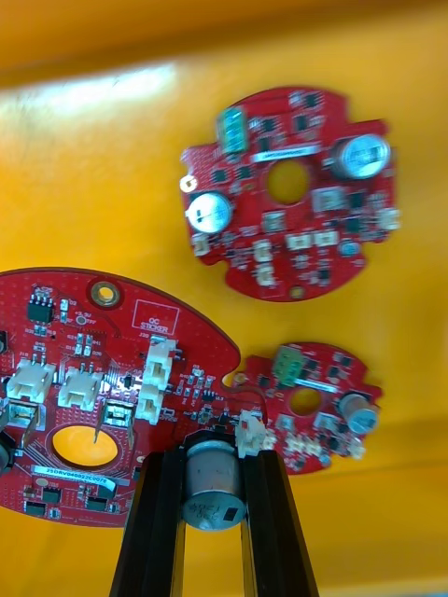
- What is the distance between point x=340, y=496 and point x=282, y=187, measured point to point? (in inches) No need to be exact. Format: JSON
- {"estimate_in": 8}
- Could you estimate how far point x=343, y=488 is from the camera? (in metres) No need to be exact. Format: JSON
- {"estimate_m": 0.24}
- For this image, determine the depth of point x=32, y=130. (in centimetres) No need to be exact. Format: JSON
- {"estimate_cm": 15}
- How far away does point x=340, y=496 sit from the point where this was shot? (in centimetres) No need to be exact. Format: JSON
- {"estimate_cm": 24}
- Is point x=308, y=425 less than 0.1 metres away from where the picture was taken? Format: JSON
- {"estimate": false}
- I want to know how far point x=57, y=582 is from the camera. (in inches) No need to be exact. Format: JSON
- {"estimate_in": 9}
